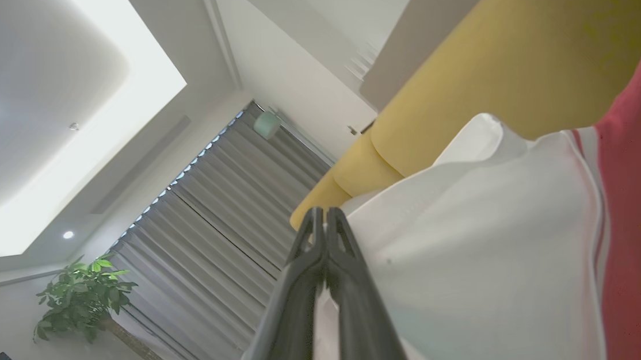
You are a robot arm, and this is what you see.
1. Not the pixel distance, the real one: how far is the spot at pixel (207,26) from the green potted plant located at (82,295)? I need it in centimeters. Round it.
256 cm.
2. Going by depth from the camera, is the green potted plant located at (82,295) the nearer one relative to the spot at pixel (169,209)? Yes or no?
Yes.
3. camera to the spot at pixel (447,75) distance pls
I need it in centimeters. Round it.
86 cm.
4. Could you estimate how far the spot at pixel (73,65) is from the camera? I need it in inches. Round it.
76 in.
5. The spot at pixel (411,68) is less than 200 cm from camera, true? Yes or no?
Yes.
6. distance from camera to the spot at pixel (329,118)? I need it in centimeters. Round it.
245 cm.
